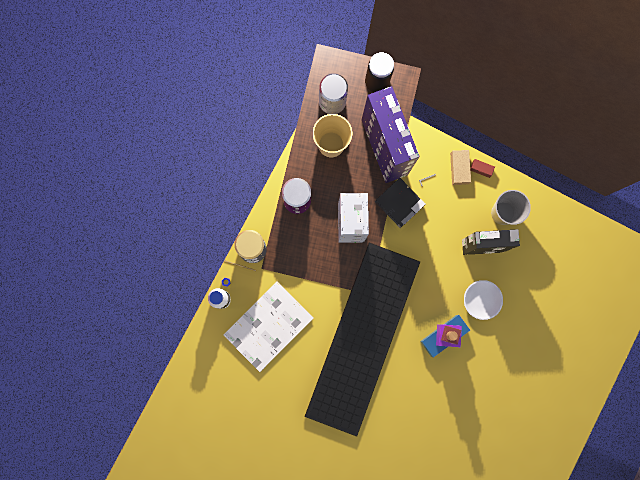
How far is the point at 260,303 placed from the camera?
1.920 metres

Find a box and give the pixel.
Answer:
(389, 134)

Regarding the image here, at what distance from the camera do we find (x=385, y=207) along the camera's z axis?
1.930m

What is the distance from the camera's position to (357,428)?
188.7 centimetres

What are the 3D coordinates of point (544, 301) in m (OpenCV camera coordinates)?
(0.534, 0.146, 1.941)

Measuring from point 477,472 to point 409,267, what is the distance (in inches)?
19.71

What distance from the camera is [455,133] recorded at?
2898 millimetres

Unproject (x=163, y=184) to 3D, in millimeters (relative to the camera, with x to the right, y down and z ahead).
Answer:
(-549, -195, 2865)

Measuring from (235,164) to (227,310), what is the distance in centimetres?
104.4

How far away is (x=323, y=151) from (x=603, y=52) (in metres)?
0.704

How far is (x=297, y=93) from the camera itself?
2.907 m

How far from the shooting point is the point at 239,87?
2.906 m

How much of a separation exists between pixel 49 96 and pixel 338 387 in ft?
5.419

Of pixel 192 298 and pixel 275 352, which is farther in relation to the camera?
pixel 192 298

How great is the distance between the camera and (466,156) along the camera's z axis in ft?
6.382

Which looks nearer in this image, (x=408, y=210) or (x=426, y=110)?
(x=408, y=210)

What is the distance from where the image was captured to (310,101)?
1984 mm
